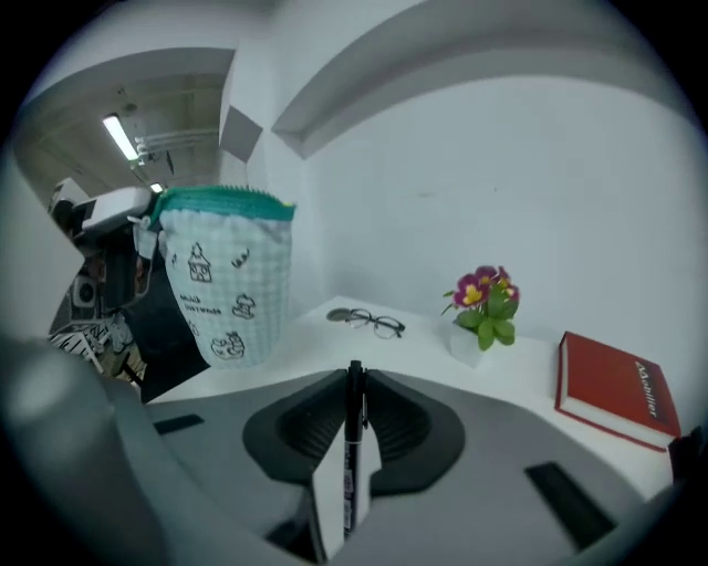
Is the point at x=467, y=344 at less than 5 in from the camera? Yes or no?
no
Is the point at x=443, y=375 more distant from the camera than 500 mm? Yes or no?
no
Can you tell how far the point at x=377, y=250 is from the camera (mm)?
Depth: 578 mm.
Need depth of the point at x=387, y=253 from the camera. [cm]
55.4 cm, roughly.
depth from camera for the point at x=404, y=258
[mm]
It's about 514 mm away.
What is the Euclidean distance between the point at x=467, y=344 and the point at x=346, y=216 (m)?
It comes to 0.583 m.
